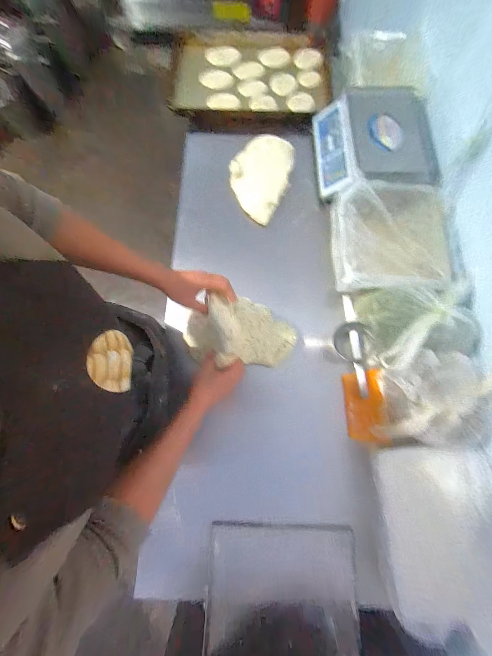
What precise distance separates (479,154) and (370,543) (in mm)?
1067

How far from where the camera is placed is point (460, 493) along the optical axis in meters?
0.572

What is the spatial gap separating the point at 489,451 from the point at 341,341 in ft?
1.295

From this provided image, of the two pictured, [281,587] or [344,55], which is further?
[344,55]

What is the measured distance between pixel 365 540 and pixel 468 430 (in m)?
0.391

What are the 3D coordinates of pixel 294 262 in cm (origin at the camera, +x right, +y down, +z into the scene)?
(17.0, -23.0, 85.9)

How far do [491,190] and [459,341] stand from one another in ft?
1.377

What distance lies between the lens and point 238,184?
0.837 meters

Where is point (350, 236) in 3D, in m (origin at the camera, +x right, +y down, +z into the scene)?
(0.307, -0.269, 0.716)

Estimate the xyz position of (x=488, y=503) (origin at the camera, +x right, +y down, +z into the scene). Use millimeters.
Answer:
(538, 390, 542)

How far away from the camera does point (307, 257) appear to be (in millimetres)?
840

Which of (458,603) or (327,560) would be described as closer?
(458,603)

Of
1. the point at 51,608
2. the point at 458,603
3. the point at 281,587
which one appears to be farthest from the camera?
the point at 281,587

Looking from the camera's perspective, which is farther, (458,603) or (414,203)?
(414,203)

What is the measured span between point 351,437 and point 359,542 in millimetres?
277

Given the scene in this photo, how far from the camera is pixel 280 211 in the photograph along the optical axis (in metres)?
0.845

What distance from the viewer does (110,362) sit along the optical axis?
0.311m

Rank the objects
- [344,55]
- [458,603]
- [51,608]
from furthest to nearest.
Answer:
[344,55] > [458,603] > [51,608]

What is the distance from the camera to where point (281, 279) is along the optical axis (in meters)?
0.876

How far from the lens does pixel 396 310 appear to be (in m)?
0.564

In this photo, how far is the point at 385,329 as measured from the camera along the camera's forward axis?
59.4 centimetres

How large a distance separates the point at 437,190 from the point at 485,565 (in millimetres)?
943

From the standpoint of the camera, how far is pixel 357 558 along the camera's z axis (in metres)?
0.636
